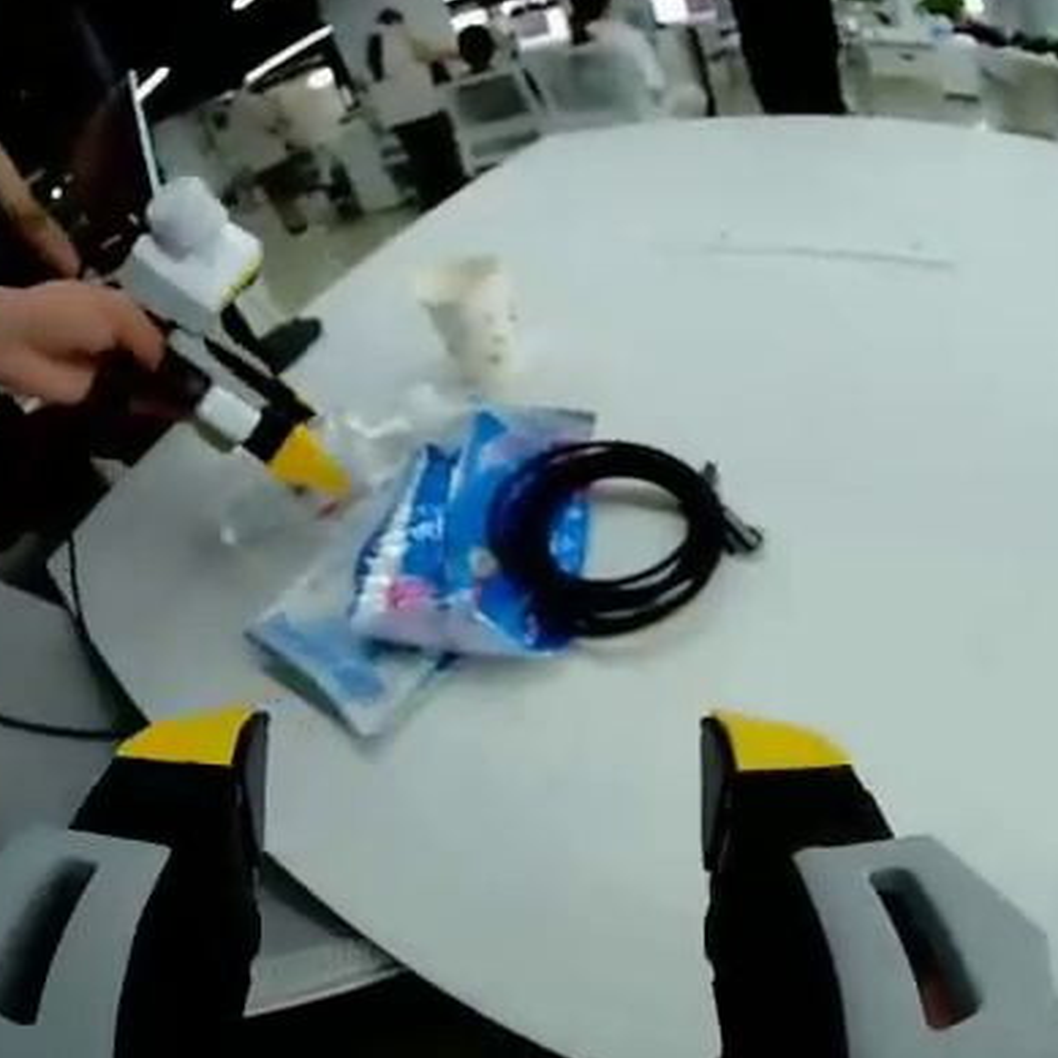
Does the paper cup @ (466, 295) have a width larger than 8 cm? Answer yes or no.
No

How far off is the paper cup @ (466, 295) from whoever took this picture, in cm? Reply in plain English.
Relative to the camera, the paper cup @ (466, 295) sits at a depth of 38.6 cm.

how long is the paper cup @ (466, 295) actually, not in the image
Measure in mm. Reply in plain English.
The estimated length of the paper cup @ (466, 295) is 98 mm.

